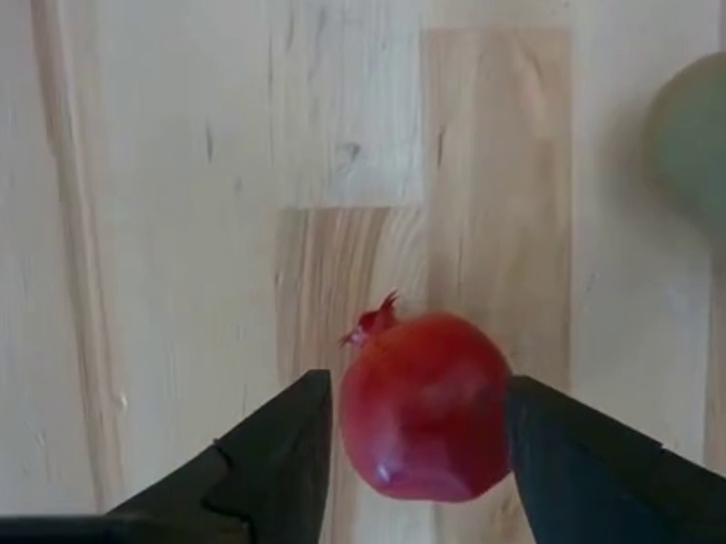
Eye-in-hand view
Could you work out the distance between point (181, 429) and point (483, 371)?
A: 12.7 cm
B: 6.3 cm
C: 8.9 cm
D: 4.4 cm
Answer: C
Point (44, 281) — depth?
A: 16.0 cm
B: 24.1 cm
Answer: A
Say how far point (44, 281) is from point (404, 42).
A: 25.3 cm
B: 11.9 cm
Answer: B
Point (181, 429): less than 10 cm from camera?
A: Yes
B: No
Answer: B
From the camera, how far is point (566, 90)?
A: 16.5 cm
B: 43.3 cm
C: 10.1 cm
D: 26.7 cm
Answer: A
